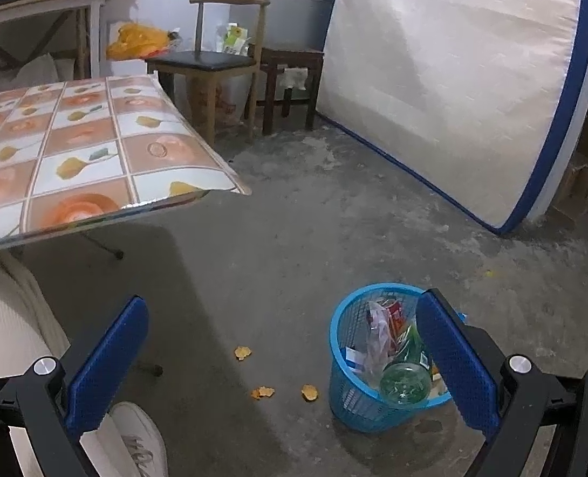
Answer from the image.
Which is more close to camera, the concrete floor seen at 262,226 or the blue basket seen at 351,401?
The blue basket, I think.

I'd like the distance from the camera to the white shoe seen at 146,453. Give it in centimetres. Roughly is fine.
Roughly 40 centimetres from the viewpoint.

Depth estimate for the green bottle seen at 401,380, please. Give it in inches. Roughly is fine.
Close to 15 inches.

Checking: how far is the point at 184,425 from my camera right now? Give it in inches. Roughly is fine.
20 inches, roughly.

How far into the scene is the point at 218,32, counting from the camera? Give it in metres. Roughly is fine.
Looks like 2.02 metres.

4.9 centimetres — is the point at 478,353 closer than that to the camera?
Nope

